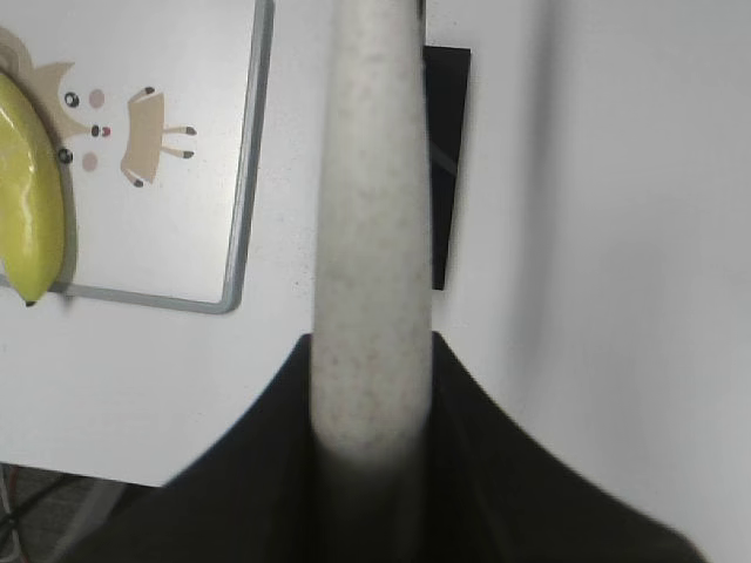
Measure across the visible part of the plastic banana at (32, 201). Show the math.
True size ≈ 12.7 cm
Edge pixels: (32, 106), (32, 303)
Size in the image = 303 − 106 = 197 px
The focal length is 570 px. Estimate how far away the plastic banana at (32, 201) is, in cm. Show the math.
Distance = focal length × true size ÷ size in the image = 570 × 12.7 ÷ 197 = 36.7 cm
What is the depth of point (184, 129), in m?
0.383
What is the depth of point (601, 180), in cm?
37.1
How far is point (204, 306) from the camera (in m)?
0.387
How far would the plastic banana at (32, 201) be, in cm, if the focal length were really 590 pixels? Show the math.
Distance = focal length × true size ÷ size in the image = 590 × 12.7 ÷ 197 = 38.0 cm
